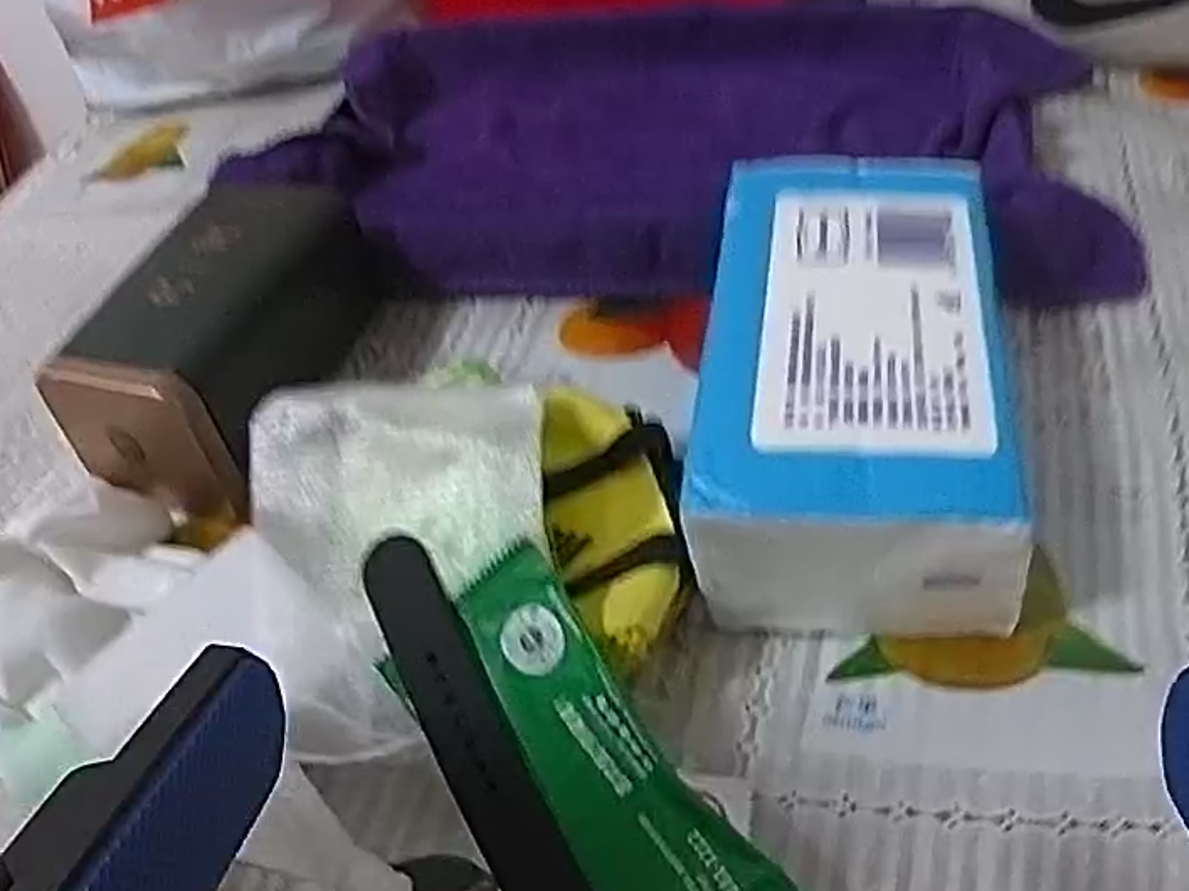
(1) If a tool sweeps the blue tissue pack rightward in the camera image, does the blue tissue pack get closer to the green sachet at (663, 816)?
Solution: no
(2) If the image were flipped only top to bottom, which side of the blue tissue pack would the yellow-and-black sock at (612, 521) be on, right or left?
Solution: left
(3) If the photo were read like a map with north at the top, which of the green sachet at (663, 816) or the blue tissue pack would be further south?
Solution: the green sachet
